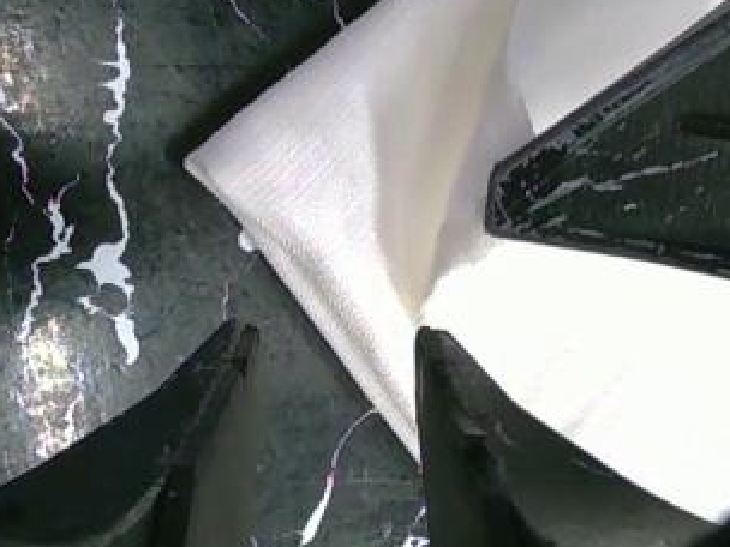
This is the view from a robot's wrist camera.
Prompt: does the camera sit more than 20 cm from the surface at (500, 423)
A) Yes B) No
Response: B

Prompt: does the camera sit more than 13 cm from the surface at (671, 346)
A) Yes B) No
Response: A

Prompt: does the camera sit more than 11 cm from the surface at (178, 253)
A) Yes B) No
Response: A

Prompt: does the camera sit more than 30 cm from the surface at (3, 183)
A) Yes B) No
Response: B

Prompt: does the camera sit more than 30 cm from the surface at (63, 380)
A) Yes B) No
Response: B

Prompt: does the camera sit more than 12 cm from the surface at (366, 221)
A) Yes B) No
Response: A

